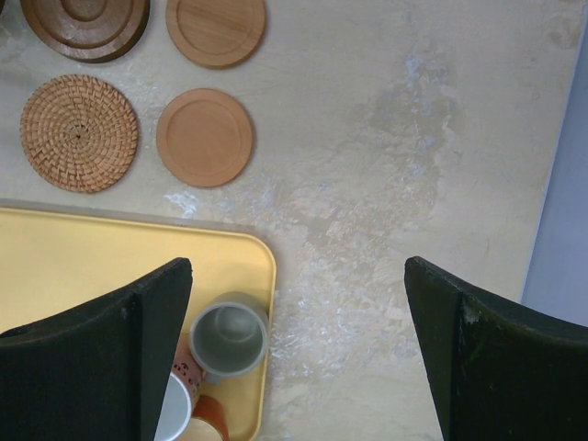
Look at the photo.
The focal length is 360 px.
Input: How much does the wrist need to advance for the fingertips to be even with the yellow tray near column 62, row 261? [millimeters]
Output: around 108 mm
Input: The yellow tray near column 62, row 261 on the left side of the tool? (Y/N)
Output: Y
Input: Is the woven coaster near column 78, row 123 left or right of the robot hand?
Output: left
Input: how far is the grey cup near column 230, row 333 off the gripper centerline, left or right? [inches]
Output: left 2.6 in
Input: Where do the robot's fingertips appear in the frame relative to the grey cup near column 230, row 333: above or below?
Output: above
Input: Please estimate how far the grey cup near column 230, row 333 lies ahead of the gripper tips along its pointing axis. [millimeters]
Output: around 57 mm
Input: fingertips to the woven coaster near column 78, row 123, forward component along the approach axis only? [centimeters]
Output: around 20.0 cm
